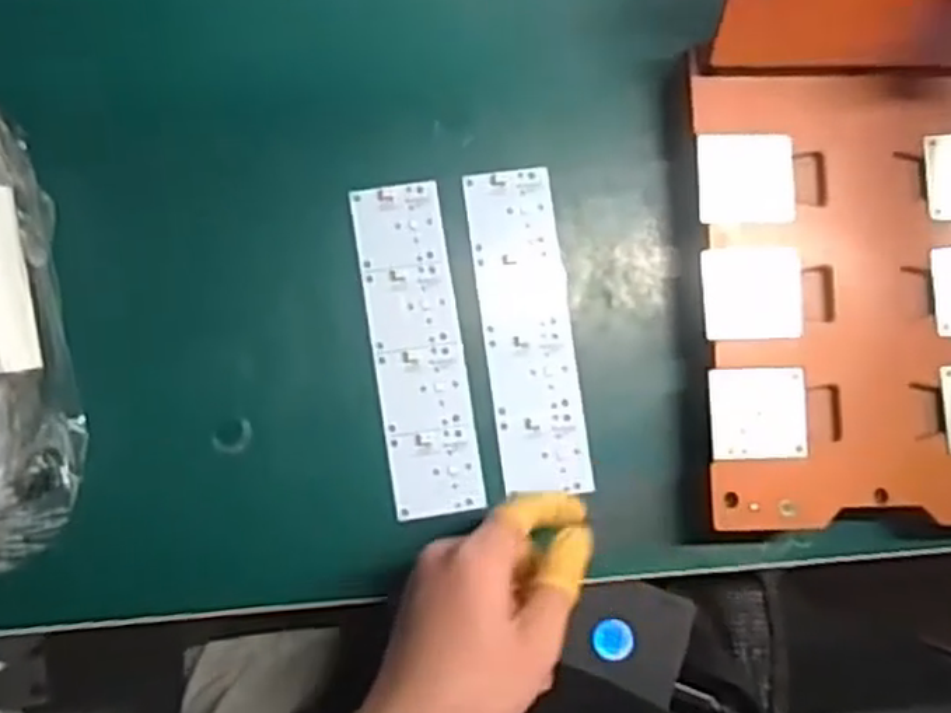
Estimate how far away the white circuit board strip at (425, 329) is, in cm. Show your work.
Edge pixels: (391, 184), (443, 515)
Actual span ≈ 17.9 cm
Apparent span = √((443 − 391)² + (515 − 184)²) = 335 px
Focal length ≈ 940 px
Distance = focal length × actual span / apparent span = 940 × 17.9 / 335 = 50.2 cm
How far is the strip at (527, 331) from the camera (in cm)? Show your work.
Edge pixels: (505, 170), (550, 491)
Actual span ≈ 17.5 cm
Apparent span = √((550 − 505)² + (491 − 170)²) = 324 px
Distance = focal length × actual span / apparent span = 940 × 17.5 / 324 = 50.8 cm
